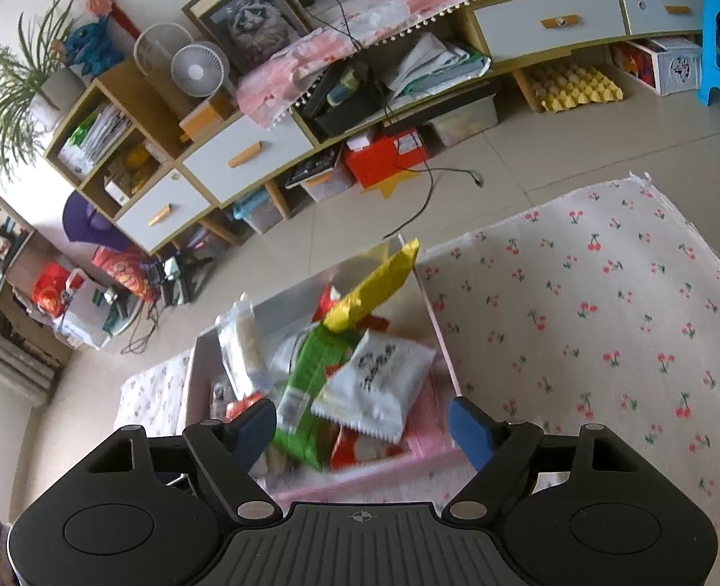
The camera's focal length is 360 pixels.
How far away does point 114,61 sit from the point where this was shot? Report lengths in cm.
Point 114,61 sits about 78.8 cm away.
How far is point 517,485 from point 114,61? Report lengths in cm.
Approximately 136.3 cm.
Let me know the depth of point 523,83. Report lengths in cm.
Close to 82.4 cm.
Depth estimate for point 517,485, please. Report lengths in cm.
It's about 6.3 cm away.
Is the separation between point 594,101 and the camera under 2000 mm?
Yes.
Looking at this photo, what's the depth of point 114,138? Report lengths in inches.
Approximately 32.6 in.
